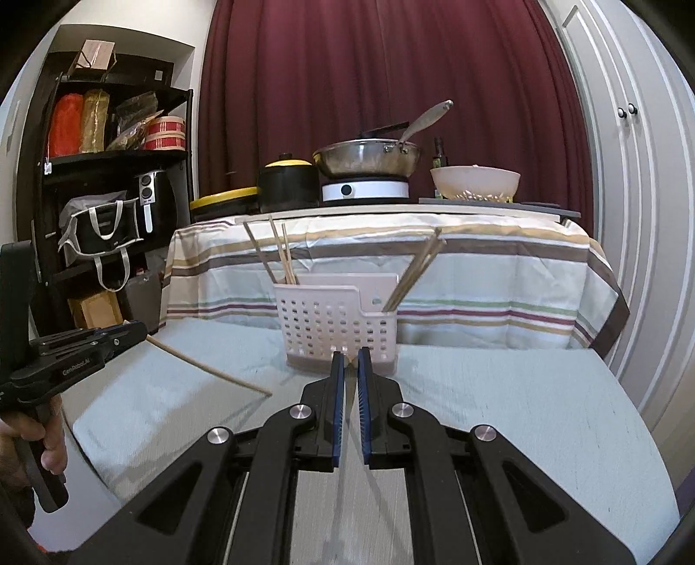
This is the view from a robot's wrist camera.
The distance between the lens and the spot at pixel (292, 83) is 37 in.
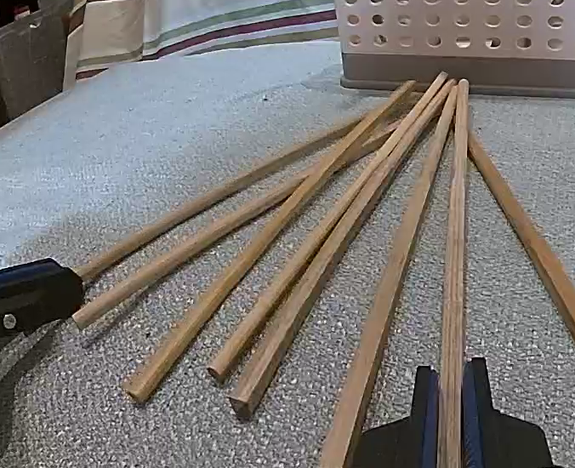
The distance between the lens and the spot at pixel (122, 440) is 5 in.
